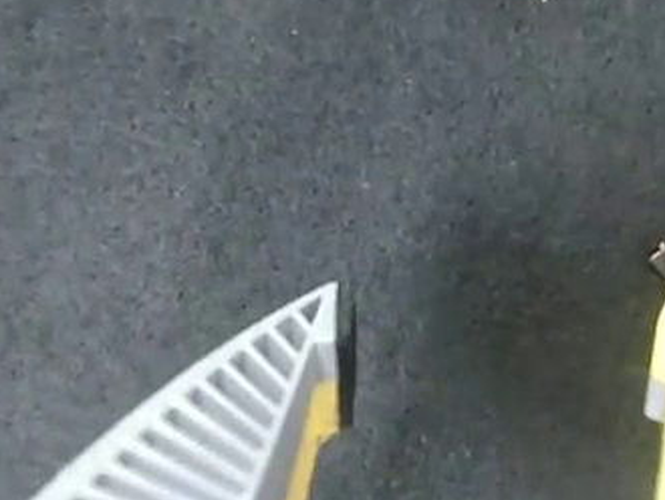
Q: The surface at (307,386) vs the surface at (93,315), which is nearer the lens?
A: The surface at (307,386)
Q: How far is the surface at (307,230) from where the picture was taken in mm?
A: 141 mm
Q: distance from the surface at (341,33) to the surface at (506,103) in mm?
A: 27 mm
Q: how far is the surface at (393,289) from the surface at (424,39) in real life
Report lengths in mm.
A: 38 mm
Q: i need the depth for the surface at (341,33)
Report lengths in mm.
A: 136 mm
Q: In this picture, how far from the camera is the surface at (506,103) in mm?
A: 135 mm
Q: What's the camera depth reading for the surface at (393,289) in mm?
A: 140 mm
